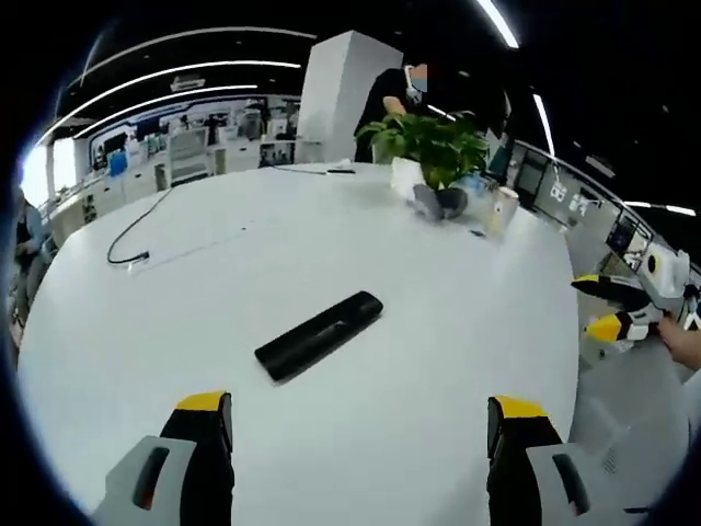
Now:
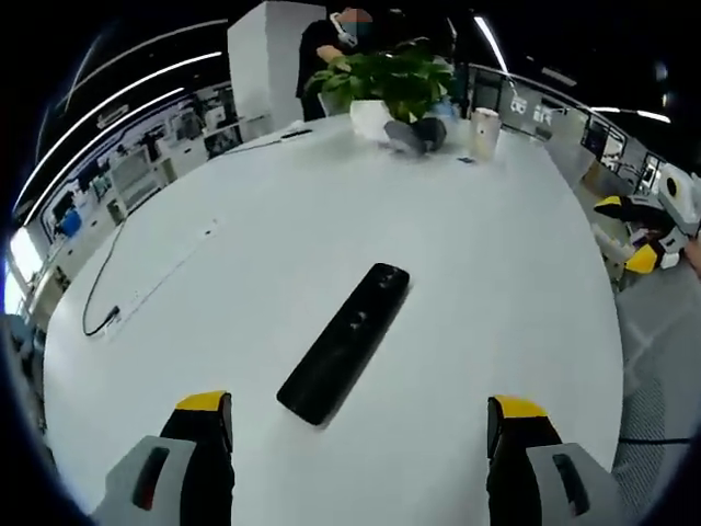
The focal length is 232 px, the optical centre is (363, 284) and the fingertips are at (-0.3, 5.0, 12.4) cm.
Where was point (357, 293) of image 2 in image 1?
[340, 306]
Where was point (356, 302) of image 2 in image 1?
[336, 312]
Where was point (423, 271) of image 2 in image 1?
[399, 308]
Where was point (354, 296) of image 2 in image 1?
[336, 307]
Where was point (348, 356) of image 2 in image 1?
[317, 344]
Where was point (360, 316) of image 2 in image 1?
[338, 323]
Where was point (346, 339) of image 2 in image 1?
[320, 332]
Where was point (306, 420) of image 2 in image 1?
[270, 374]
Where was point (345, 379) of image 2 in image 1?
[309, 359]
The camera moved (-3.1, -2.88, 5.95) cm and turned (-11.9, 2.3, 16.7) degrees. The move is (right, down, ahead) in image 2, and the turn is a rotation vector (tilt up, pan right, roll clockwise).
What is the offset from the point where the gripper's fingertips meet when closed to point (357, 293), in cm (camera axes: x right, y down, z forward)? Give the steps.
In image 1: (340, 306)
Lens distortion: small
Corrected for the turn = (340, 306) rotated by (11.9, -2.3, -16.7) degrees = (331, 265)
Shift in y = 265 - 293 = -28 px
Pixels from centre = 265 - 284 = -19 px
Depth = (focal length * move down - pixels from centre * move ahead) / shift = (232 * (-2.88) - (-19) * 5.95) / (-28) = (-668.16 - (-113.05)) / (-28) = -555.11 / (-28) = 19.8 cm
Right of the camera = (x - centre x) * depth / focal length = (357 - 363) * 19.8 / 232 = -0.5 cm
Down from the camera = (y - centre y) * depth / focal length = (293 - 284) * 19.8 / 232 = 0.8 cm
From the fingertips = (right, down, depth) - fingertips = (-0.5, 0.8, 19.8) - (-0.3, 5.0, 12.4) = (-0.2, -4.2, 7.4) cm
Between the fingers? no
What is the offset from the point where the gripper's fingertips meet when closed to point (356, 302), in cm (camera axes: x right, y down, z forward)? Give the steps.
In image 1: (336, 312)
Lens distortion: small
Corrected for the turn = (336, 312) rotated by (11.9, -2.3, -16.7) degrees = (329, 272)
Shift in y = 272 - 302 = -30 px
Pixels from centre = 272 - 284 = -12 px
Depth = (focal length * move down - pixels from centre * move ahead) / shift = (232 * (-2.88) - (-12) * 5.95) / (-30) = (-668.16 - (-71.4)) / (-30) = -596.76 / (-30) = 19.9 cm
Right of the camera = (x - centre x) * depth / focal length = (356 - 363) * 19.9 / 232 = -0.6 cm
Down from the camera = (y - centre y) * depth / focal length = (302 - 284) * 19.9 / 232 = 1.5 cm
From the fingertips = (right, down, depth) - fingertips = (-0.6, 1.5, 19.9) - (-0.3, 5.0, 12.4) = (-0.3, -3.5, 7.5) cm
Between the fingers? no
